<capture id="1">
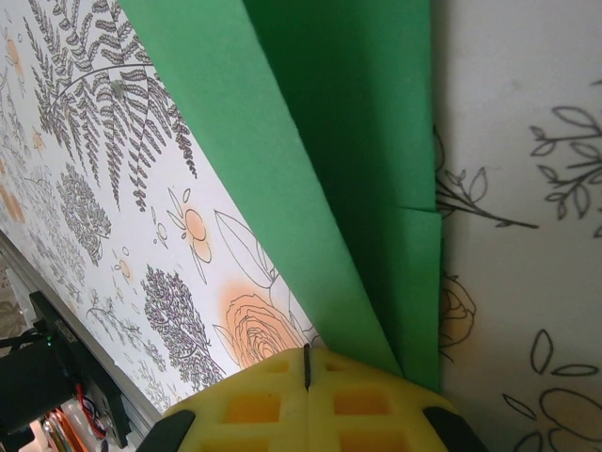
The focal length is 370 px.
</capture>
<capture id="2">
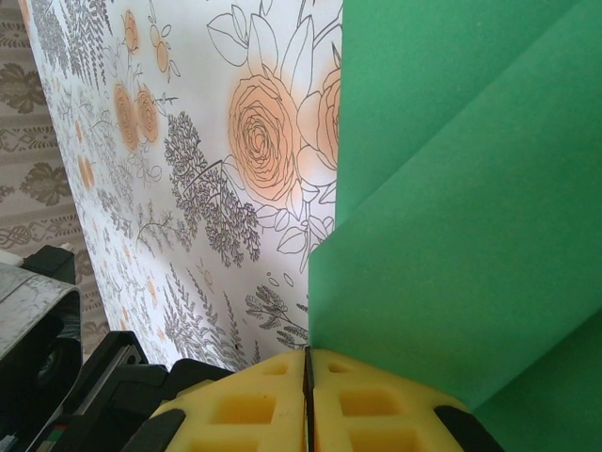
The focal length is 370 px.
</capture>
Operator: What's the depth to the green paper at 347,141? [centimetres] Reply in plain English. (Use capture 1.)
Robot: I'd estimate 6.3 cm.
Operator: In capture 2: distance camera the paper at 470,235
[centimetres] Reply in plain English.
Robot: Somewhere near 6.2 cm.
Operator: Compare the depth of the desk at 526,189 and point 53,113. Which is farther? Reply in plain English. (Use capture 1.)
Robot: Point 53,113 is farther.
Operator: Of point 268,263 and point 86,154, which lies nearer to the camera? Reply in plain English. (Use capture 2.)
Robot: Should be point 268,263.
